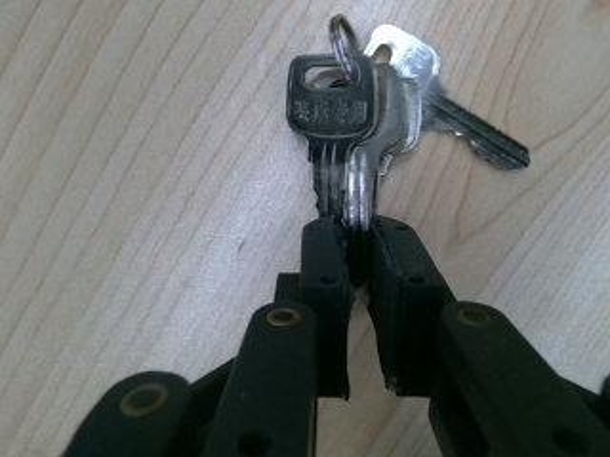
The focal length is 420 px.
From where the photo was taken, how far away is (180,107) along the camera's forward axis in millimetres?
113

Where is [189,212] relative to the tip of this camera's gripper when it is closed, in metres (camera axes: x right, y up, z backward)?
(-0.043, 0.012, 0.000)

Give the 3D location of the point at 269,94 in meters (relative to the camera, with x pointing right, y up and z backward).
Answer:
(-0.009, 0.036, -0.111)

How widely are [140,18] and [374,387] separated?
4.69 inches

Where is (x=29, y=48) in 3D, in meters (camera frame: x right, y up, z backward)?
(-0.076, 0.050, -0.115)

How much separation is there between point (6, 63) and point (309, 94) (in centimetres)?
8.9

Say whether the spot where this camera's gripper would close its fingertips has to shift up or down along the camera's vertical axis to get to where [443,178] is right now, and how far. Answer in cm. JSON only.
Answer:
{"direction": "up", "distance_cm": 2.1}

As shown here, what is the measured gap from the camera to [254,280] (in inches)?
4.45

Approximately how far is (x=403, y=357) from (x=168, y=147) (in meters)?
0.081

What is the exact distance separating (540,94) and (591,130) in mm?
16

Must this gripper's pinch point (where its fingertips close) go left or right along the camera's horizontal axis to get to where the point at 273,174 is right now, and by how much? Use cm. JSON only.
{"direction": "left", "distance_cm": 2.0}

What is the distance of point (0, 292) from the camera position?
0.388 ft

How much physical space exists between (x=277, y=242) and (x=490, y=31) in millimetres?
79

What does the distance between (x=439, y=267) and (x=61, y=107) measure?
0.368ft

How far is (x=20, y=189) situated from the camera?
4.60 inches

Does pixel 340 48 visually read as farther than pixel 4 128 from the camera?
No

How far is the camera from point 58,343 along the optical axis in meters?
0.118

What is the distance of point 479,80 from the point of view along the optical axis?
0.107 metres

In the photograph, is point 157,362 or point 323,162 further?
point 157,362

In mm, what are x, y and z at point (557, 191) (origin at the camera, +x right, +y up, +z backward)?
(66, 10, -106)

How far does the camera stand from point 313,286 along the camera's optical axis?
2.88 inches

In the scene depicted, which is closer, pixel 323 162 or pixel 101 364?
pixel 323 162

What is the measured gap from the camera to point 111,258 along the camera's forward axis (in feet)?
0.380

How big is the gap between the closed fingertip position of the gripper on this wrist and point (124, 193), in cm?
6.4

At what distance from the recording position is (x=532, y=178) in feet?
0.350
